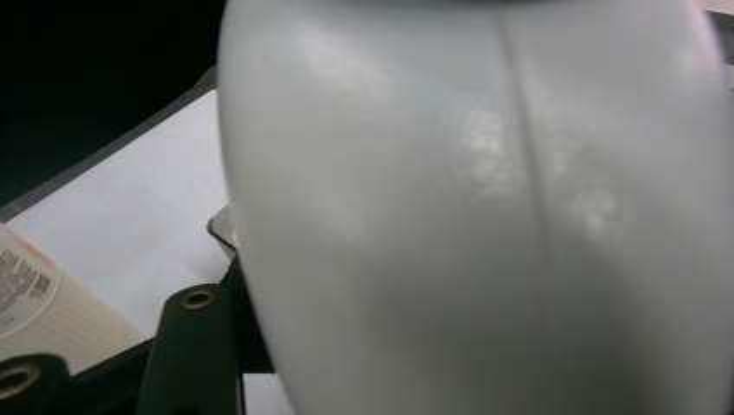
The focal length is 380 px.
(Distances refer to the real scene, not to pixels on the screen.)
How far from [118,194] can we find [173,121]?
13.1 cm

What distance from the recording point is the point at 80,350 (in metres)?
0.25

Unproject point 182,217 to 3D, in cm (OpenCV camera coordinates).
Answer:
(-19.7, 1.1, 40.3)

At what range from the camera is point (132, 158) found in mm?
465

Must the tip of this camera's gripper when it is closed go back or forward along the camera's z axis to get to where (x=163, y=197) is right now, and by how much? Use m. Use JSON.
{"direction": "forward", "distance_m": 0.309}

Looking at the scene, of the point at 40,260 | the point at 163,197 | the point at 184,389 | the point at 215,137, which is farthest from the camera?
the point at 215,137

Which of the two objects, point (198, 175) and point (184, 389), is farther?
point (198, 175)

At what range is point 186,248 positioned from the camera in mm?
377

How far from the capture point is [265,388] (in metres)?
0.29

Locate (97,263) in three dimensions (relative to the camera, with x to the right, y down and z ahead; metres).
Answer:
(-0.266, 0.056, 0.370)

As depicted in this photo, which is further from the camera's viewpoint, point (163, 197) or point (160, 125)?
point (160, 125)

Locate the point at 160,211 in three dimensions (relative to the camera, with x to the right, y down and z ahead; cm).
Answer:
(-22.5, 0.5, 40.9)

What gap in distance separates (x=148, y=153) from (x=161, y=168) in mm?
40

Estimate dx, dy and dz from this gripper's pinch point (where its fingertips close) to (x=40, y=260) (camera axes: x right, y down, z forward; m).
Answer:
(-0.200, 0.025, 0.107)

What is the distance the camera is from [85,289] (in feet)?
0.86

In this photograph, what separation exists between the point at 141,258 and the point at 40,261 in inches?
6.24

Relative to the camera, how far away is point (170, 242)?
382 mm

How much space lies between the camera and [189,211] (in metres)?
0.41

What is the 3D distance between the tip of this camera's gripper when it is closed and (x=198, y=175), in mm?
391

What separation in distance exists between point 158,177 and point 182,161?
1.31 inches

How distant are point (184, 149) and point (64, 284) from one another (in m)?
0.27

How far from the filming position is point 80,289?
252 millimetres

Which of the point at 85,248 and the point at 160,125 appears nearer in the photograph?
the point at 85,248

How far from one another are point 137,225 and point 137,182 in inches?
2.67

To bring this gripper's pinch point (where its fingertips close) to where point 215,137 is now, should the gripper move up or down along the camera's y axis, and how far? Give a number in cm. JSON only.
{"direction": "up", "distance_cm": 9.6}

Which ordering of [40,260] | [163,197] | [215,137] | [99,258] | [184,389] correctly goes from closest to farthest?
1. [184,389]
2. [40,260]
3. [99,258]
4. [163,197]
5. [215,137]

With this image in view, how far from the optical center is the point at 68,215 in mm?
410
